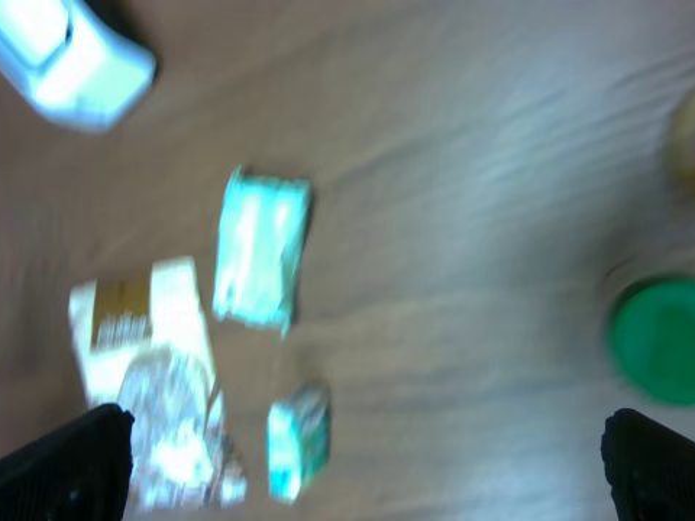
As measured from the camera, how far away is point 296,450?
0.37 m

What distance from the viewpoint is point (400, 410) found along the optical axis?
1.252 feet

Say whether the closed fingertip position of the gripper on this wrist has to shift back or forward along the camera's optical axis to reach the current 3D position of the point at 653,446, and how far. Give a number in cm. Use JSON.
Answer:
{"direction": "back", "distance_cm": 2.0}

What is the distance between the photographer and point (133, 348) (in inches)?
17.80

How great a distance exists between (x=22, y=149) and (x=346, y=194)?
382 mm

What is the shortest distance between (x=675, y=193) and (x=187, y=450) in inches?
17.85

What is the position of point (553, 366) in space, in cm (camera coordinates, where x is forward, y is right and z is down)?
(32.7, 14.8, 7.6)

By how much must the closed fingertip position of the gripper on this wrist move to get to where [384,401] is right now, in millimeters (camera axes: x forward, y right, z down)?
(292, 25, 82)

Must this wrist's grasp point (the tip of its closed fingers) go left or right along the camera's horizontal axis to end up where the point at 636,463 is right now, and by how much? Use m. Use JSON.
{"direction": "right", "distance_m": 0.045}

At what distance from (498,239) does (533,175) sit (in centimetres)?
5.0

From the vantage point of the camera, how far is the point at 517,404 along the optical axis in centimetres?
34.1

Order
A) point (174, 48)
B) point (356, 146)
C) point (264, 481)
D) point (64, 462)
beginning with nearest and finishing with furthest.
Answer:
point (64, 462)
point (356, 146)
point (174, 48)
point (264, 481)

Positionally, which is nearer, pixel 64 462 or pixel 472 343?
pixel 64 462

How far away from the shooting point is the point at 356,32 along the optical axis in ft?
1.15

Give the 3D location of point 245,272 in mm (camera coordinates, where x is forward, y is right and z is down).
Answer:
(393, -83, 10)

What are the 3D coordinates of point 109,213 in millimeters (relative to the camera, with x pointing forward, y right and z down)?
(483, -236, -47)

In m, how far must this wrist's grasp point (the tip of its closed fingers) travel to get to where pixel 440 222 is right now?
0.27

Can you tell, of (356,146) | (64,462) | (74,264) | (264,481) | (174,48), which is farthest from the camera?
(74,264)

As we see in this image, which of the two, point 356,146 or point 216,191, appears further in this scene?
point 216,191

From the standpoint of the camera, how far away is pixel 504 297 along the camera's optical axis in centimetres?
33.4

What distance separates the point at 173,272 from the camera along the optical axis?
45.3cm

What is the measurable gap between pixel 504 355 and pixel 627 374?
0.08 m

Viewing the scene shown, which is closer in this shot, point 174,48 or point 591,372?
point 591,372

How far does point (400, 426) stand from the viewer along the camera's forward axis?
384 mm

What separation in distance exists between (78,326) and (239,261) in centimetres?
20.5

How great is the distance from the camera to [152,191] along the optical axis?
17.93 inches

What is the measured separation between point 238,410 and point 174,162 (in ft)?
0.78
